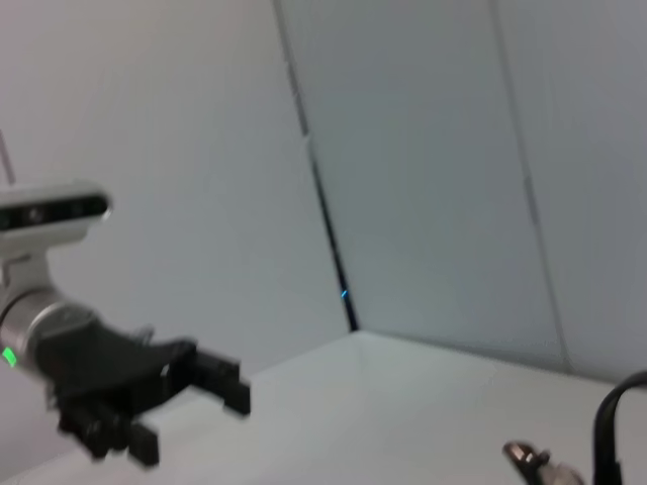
Question: Estimate depth: the surface at x=299, y=68.
Answer: 90.5 cm

Question: What's the spatial distance between the surface at x=361, y=153 and the surface at x=299, y=68?
Answer: 17.6 cm

Question: If I'm looking through this camera, how far away is the surface at x=177, y=414?
Answer: 80.9 cm

Question: Which is more close to camera, the surface at x=361, y=153 or the surface at x=531, y=126?
Answer: the surface at x=531, y=126

Question: Who's farther from the camera here, the surface at x=172, y=329 or the surface at x=527, y=314?
Answer: the surface at x=172, y=329

Question: Determine whether the surface at x=235, y=94 is positioned at a distance of less than 50 cm from the camera. Reply YES or NO.
Answer: NO

